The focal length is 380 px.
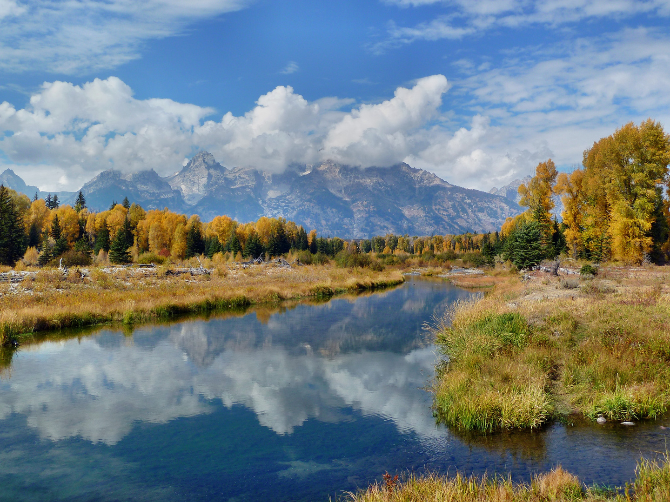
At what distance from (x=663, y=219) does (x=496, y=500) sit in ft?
165

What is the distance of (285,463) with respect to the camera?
8.52 metres

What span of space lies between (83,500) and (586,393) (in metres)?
12.2

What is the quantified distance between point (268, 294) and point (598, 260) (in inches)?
1451

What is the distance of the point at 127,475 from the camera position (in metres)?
8.00

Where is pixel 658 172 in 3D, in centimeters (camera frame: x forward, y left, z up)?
(3675, -3090, 750)

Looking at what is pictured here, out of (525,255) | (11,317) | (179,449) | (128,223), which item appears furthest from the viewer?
(128,223)

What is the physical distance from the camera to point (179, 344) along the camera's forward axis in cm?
1897

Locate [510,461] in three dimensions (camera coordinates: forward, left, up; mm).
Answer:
(8102, -3692, -4438)

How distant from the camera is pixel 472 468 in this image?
7.88 m

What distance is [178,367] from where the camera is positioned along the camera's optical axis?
609 inches

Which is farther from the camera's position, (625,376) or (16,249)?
(16,249)

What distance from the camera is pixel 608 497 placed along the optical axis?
19.9ft

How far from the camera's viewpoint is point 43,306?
73.7ft

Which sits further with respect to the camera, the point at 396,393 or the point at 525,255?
the point at 525,255

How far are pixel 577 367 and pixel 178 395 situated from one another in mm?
12543

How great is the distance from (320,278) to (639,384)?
36.4 meters

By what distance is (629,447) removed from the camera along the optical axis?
325 inches

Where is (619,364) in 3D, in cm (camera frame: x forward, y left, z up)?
(1128, -834, -334)

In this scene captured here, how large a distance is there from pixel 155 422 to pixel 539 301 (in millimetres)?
18387

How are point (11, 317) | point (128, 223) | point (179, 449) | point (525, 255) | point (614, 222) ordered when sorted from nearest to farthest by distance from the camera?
point (179, 449) < point (11, 317) < point (614, 222) < point (525, 255) < point (128, 223)

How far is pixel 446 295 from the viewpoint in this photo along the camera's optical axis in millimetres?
38781

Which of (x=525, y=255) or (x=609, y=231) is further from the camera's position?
(x=525, y=255)
